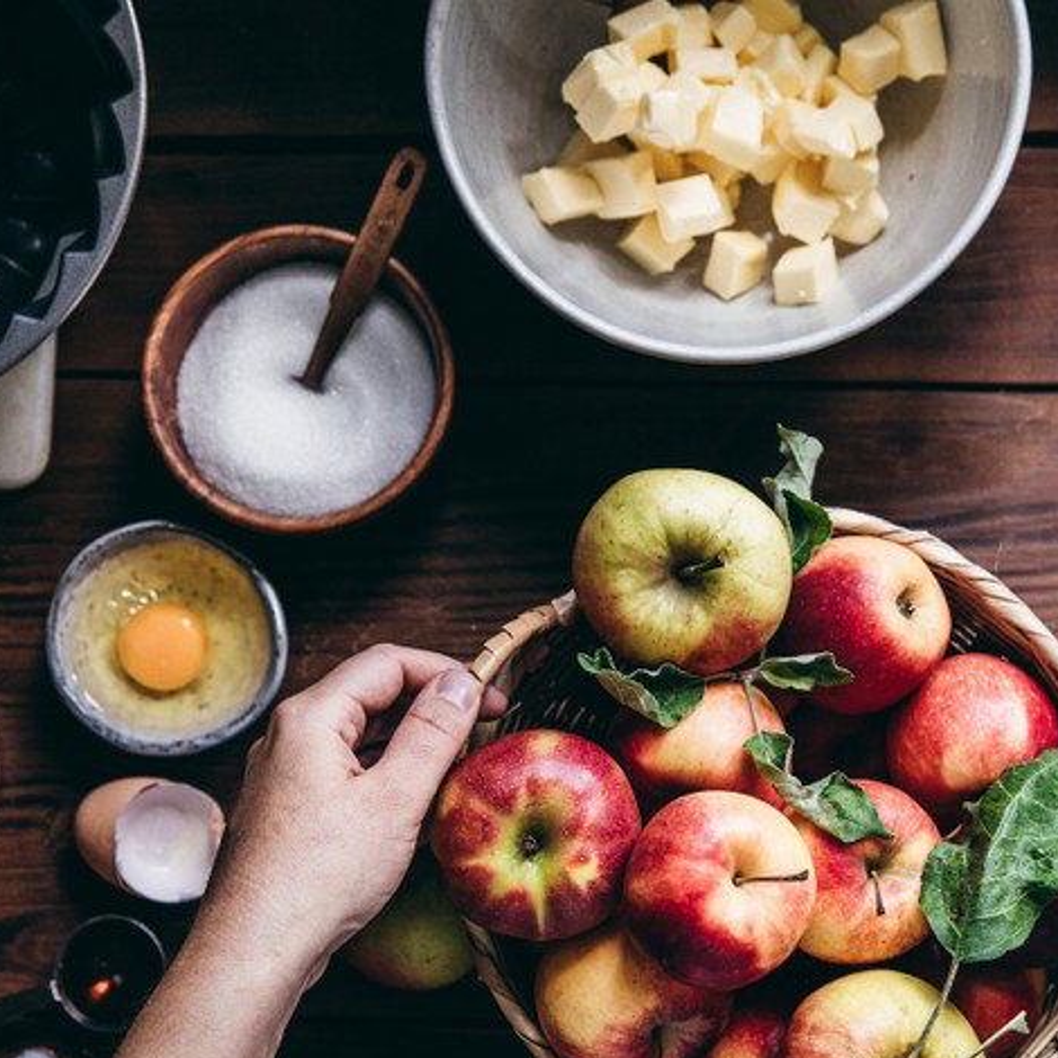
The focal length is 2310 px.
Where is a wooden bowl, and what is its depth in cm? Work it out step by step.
Pixel: (199, 307)
Edges: (160, 305), (440, 444)
Span in the image = sqrt((440 - 160)^2 + (444 - 305)^2) = 313 px
True span ≈ 11.6 cm
Depth = focal length * true span / span in the image = 2310 * 11.6 / 313 = 85.6 cm
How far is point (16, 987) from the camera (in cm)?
88.7
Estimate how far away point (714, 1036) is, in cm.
77.1
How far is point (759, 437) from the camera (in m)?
0.90
